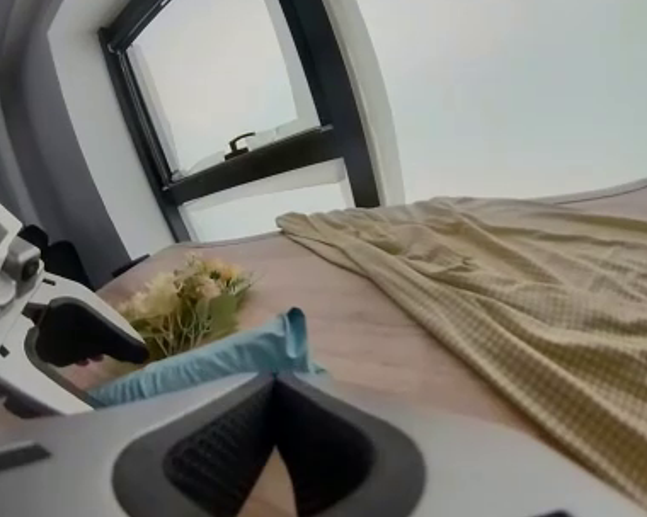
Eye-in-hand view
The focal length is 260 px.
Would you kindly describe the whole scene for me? A yellowish checked cloth lies rumpled across a light wooden-looking surface, with pale flowers and a blue-green fabric-like item to its left. Behind them are white walls and a dark-framed window. Parts of white and black robotic equipment are visible at the left and along the bottom.
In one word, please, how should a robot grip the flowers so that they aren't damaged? Gently
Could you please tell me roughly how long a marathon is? About 42 kilometres
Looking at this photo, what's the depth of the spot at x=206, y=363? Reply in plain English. The spot at x=206, y=363 sits about 0.148 metres away.
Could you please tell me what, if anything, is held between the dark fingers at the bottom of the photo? Nothing can be seen held between those fingers.
